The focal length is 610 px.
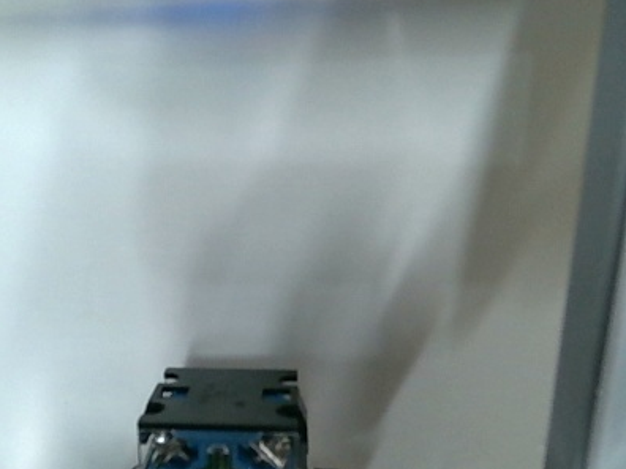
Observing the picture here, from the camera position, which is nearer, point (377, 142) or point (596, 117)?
point (596, 117)

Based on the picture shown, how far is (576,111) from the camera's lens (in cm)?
15.3

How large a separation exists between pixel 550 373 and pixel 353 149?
0.271ft

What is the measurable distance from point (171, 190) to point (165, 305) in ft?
0.11

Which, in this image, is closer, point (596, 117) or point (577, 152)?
point (596, 117)

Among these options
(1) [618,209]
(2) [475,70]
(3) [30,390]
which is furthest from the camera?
(3) [30,390]

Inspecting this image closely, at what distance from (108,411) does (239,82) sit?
103mm

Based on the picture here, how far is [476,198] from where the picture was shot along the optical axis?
0.16 metres

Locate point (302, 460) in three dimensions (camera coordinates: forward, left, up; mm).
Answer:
(127, 2, -48)

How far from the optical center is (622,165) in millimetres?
108

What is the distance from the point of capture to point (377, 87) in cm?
15.1

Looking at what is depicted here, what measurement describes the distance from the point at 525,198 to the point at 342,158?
0.156ft

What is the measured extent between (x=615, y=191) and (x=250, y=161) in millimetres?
84

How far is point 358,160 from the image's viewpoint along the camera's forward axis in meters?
0.16

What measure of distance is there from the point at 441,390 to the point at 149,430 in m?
0.09

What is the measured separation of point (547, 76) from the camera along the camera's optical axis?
0.497 feet

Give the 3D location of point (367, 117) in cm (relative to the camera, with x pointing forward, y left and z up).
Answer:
(15.3, -1.3, 2.8)

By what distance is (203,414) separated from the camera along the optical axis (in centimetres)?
12.5

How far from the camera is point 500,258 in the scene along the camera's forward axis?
16.3 centimetres

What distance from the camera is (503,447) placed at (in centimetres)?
17.8

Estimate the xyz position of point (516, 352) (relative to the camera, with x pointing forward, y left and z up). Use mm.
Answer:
(169, -56, -33)

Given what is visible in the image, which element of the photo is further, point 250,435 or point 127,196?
point 127,196

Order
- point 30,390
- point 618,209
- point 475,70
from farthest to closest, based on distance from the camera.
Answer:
1. point 30,390
2. point 475,70
3. point 618,209
